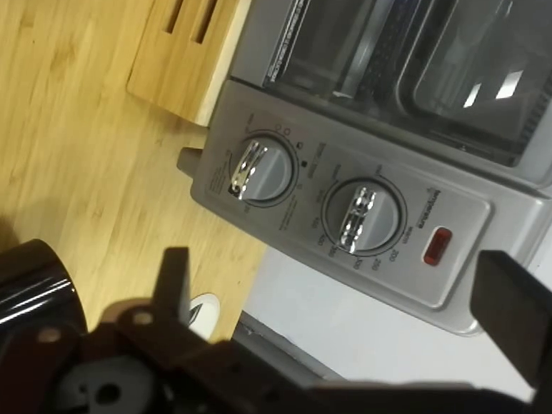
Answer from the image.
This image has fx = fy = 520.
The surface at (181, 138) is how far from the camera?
about 40.5 centimeters
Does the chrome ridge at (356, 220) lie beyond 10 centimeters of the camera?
yep
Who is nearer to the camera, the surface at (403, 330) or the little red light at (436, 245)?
the little red light at (436, 245)
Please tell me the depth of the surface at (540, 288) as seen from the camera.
about 13.7 centimeters
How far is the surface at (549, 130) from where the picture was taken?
about 25.8 centimeters
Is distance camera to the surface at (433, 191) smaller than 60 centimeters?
yep
